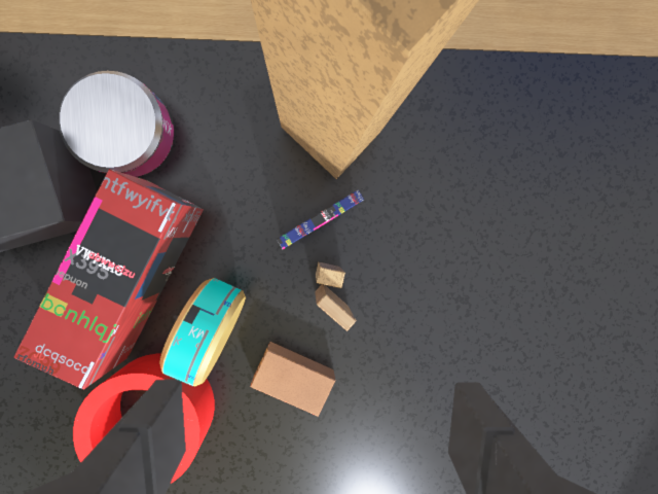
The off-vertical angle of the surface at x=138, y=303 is 0°.
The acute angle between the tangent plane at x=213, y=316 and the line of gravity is 55°.
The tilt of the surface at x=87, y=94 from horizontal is 0°.
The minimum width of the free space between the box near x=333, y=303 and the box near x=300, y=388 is 0.053 meters.
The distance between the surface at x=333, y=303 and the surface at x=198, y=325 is 0.104 meters.
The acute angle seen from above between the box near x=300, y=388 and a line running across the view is 26°.
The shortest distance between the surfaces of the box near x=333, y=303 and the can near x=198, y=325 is 0.062 meters.
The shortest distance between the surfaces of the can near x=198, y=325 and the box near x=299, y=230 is 0.051 meters.
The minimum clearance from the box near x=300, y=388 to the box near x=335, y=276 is 0.077 meters.
